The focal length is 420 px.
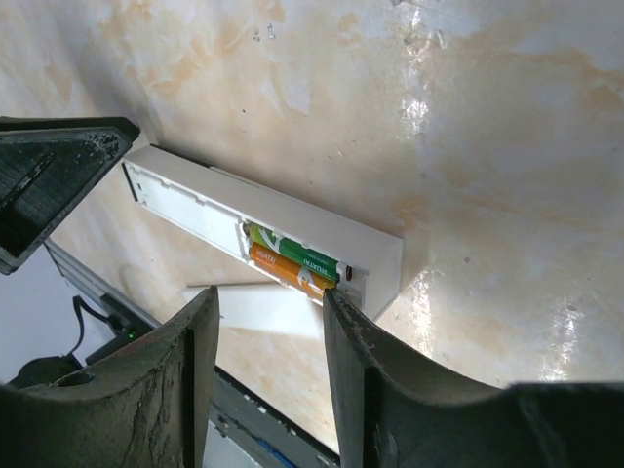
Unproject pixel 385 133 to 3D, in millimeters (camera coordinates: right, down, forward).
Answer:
(22, -30, 129)

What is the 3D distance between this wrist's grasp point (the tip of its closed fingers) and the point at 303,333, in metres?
0.087

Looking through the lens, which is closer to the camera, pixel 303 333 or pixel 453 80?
pixel 453 80

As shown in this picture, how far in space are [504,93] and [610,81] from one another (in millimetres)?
20

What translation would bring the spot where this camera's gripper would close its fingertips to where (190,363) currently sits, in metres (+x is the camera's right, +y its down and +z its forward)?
(-0.013, 0.008, -0.056)

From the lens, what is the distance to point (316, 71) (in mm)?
134

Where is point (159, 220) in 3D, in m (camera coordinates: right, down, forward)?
(-0.104, -0.009, 0.282)

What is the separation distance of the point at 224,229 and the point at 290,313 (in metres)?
0.069

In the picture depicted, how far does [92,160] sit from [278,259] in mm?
111

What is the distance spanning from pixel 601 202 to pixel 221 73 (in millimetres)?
132

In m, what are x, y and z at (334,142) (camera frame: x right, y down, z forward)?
(0.008, -0.031, 0.144)

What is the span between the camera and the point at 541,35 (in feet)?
0.300

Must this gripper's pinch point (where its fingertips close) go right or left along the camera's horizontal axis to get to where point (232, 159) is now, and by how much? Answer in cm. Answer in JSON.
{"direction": "left", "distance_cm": 2.2}

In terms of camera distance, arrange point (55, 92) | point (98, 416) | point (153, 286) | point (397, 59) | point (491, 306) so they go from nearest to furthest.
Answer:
1. point (98, 416)
2. point (397, 59)
3. point (491, 306)
4. point (55, 92)
5. point (153, 286)

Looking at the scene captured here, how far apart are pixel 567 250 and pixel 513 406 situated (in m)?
0.089

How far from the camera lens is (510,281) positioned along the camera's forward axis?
128 millimetres

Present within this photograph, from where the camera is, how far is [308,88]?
0.139 m

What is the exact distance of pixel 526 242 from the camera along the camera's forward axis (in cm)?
11.8

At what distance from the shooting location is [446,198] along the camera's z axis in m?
0.127

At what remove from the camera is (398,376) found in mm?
75

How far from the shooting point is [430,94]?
114mm

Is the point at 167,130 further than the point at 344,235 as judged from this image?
Yes

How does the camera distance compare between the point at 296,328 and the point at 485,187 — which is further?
the point at 296,328

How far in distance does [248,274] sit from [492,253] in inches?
5.62

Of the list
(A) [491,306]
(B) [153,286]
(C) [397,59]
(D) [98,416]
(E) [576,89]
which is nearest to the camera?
(D) [98,416]

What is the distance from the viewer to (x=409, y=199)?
0.447 ft

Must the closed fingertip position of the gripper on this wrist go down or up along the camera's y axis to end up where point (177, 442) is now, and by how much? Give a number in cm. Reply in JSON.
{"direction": "down", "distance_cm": 2.1}
